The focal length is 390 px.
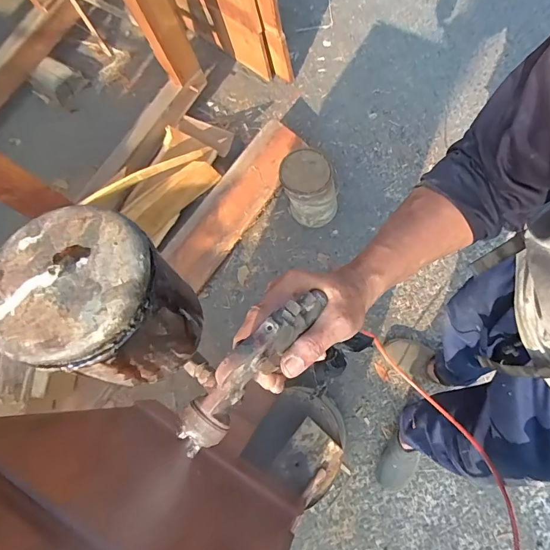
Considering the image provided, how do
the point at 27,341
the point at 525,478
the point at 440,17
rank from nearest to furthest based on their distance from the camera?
the point at 27,341, the point at 525,478, the point at 440,17

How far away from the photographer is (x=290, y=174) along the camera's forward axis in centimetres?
126.5

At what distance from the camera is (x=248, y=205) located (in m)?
1.460

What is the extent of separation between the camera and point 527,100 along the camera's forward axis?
0.295 m

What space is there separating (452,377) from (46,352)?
1.149 metres

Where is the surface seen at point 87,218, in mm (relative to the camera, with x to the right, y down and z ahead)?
(-89, -27, 200)

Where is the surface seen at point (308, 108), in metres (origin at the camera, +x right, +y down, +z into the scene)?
(0.149, -0.707, 1.660)

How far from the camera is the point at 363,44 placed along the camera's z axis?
170.9 cm

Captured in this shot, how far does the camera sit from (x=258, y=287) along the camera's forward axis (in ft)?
4.704

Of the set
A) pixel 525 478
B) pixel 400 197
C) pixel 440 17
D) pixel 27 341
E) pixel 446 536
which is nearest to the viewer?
pixel 27 341

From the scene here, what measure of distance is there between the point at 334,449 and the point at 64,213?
0.824 m

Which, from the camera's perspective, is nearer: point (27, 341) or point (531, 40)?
point (27, 341)

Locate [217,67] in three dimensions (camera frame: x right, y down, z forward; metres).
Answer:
(-0.249, -0.941, 1.821)

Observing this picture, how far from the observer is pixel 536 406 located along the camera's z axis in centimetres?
54.1

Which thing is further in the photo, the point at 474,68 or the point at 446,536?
the point at 474,68

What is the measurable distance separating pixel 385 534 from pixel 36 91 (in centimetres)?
232.6

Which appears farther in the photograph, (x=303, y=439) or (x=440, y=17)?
(x=440, y=17)

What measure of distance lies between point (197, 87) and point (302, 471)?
1.449m

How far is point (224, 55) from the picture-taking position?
1.842m

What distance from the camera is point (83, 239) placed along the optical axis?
0.194 meters

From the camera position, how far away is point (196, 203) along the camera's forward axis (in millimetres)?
1483

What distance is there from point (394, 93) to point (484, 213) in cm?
145.8

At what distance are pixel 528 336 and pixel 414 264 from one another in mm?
276
